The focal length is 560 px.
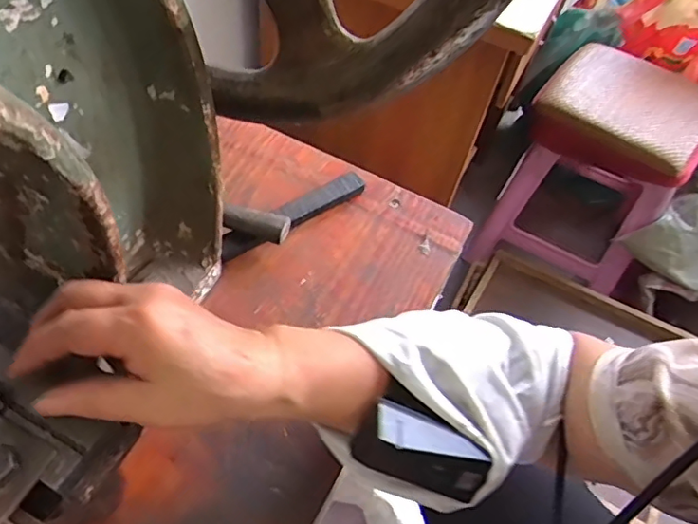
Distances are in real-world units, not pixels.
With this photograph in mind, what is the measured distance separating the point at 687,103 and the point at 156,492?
3.942 feet

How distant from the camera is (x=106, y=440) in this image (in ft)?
0.90

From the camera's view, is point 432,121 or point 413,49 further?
point 432,121

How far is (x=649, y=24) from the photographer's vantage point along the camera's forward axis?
4.895 ft

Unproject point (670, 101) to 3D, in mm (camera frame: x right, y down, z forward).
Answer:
(638, -320, 1148)

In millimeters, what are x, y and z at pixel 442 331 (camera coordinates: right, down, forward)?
(54, 41, 331)

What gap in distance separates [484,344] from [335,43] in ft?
0.64

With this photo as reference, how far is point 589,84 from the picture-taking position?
1193 millimetres

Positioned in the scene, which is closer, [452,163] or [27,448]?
[27,448]

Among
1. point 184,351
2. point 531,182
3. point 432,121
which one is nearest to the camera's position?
point 184,351

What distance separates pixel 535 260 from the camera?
1349mm

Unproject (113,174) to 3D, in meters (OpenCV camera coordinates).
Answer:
(-0.154, -0.057, 0.356)

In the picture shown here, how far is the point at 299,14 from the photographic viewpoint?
1.039 ft

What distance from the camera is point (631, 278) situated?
48.45 inches

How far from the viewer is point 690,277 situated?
3.748 feet

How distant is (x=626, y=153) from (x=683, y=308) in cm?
39.2

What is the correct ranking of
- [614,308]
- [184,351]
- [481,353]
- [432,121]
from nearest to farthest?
[184,351] < [481,353] < [432,121] < [614,308]

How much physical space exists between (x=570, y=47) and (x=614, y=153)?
62.2 cm

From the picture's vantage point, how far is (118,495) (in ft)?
1.11

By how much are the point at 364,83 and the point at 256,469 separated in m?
0.25

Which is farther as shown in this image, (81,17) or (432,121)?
(432,121)

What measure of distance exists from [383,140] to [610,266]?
24.97 inches

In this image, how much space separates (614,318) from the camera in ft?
3.77
